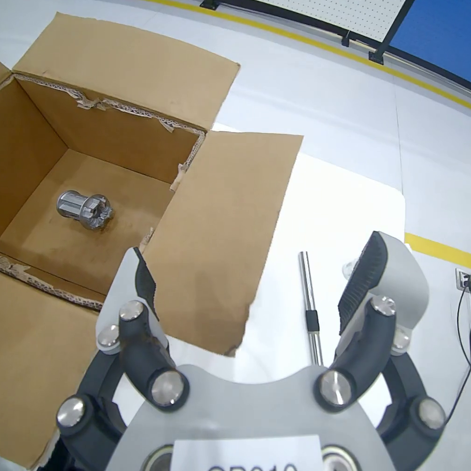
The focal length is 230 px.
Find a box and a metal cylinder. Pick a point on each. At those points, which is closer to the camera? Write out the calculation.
Box: at (104, 107), depth ≈ 29.2 cm
Metal cylinder: at (93, 212), depth ≈ 33.8 cm
Comparison: 29.2 < 33.8
Closer to the camera: box
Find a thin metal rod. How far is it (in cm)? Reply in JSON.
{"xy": [304, 266], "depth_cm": 39.9}
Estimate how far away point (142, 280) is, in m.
0.10
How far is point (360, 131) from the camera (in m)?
1.47
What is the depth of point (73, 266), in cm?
34.2
